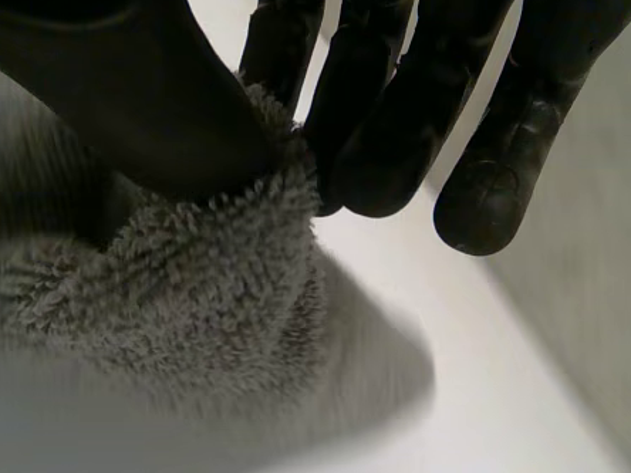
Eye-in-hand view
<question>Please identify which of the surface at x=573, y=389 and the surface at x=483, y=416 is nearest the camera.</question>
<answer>the surface at x=483, y=416</answer>
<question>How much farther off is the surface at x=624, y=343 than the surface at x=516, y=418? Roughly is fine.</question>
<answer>11 centimeters</answer>
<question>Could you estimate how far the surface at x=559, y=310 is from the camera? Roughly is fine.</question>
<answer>57 centimeters</answer>
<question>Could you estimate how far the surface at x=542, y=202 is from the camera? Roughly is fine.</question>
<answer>58 centimeters</answer>
